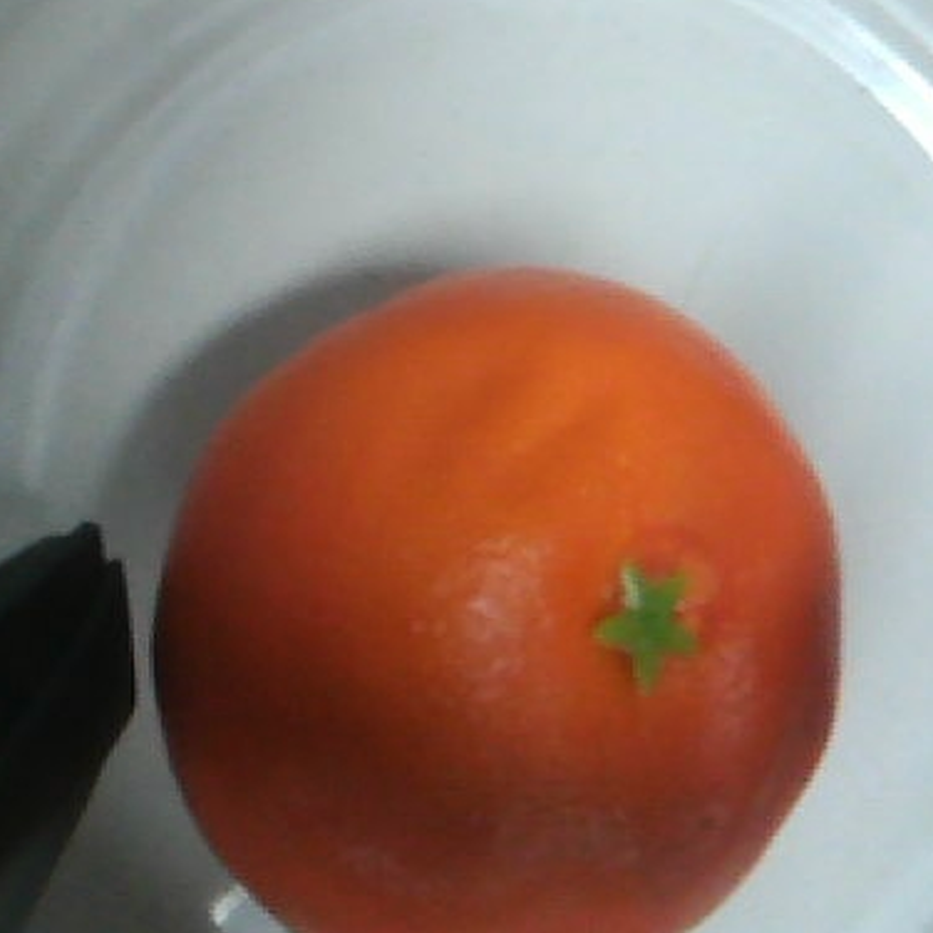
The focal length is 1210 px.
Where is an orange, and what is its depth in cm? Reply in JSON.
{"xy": [497, 646], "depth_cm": 10.2}
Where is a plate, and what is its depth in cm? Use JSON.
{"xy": [271, 55], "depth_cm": 15.9}
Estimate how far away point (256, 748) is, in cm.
10.6
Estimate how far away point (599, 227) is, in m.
0.173
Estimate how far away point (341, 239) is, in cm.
16.0
